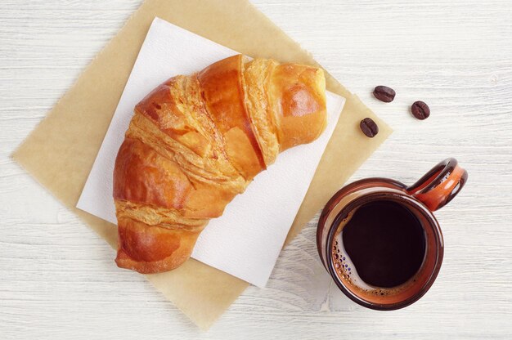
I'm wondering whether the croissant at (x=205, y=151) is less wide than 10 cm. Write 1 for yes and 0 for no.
1
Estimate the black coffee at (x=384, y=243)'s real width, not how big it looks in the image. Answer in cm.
roughly 4.7 cm
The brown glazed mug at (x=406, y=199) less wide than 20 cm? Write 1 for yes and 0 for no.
1
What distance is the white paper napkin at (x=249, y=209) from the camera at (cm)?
roughly 46.3 cm
